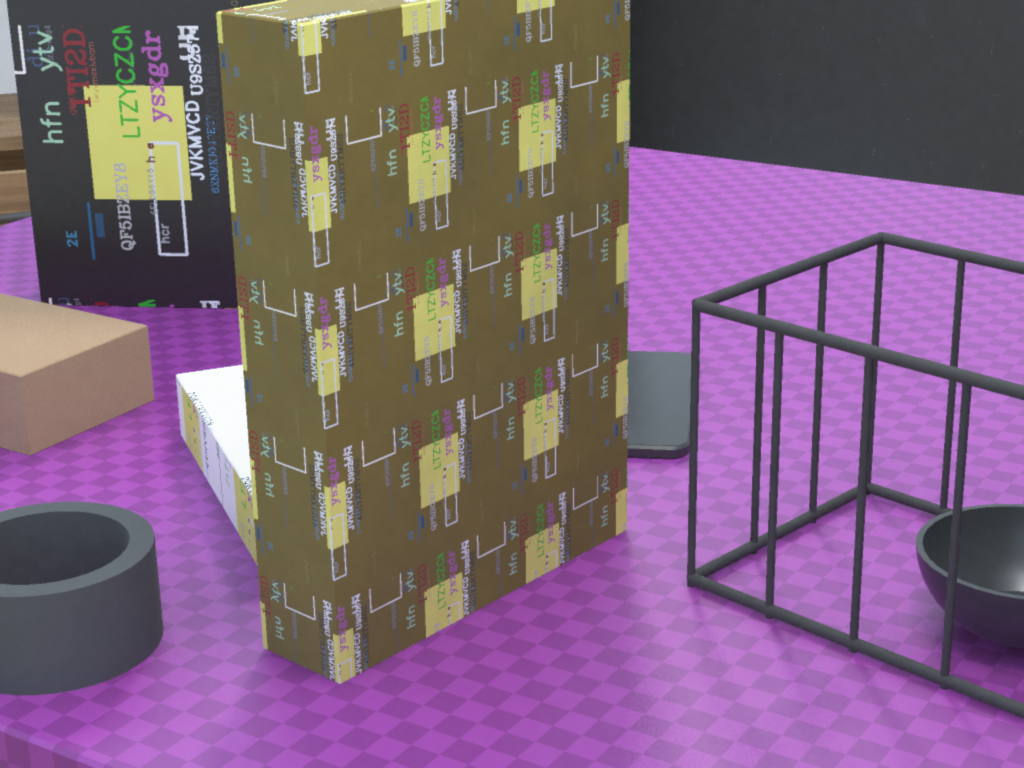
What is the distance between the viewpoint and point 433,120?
29.73 inches

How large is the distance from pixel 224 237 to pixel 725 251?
0.390 metres

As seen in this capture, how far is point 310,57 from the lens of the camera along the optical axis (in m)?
0.696

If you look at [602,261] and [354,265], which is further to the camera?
[602,261]

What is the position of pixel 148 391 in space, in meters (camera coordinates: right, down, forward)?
(-0.224, 0.005, 1.113)

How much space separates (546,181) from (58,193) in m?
0.562

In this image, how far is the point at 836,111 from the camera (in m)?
2.728

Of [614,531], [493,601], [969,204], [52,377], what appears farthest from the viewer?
[969,204]

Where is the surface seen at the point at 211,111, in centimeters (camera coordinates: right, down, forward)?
(-20.6, -18.6, 123.6)

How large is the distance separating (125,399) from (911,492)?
0.469 m

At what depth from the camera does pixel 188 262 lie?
127.7 centimetres

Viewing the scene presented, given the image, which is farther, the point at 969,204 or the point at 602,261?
the point at 969,204

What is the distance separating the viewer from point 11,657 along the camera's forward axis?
78.1 cm

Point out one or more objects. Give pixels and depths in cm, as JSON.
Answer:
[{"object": "box", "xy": [426, 305], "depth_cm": 77.8}]

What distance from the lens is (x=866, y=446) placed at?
0.774 m

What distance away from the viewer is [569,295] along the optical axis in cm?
85.2

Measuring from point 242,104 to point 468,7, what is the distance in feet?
0.345

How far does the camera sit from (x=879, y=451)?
1024 mm
